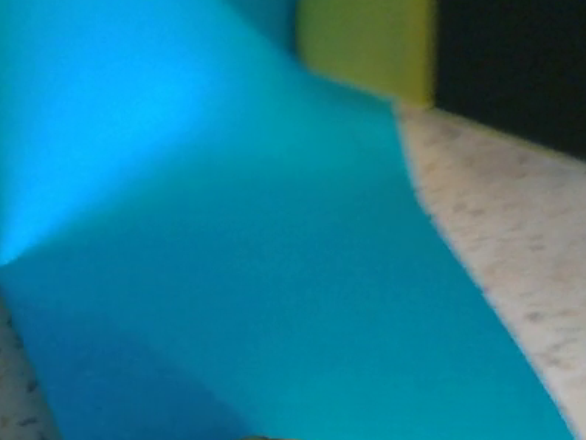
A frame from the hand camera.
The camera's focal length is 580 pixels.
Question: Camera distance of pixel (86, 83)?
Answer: Around 10.0 centimeters

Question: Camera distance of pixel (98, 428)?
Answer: Around 9.0 centimeters

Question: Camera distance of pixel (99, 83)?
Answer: Around 10.2 centimeters

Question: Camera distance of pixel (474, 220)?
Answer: Around 15.3 centimeters

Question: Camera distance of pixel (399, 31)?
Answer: Around 10.2 centimeters

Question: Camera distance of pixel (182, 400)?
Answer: Around 9.5 centimeters

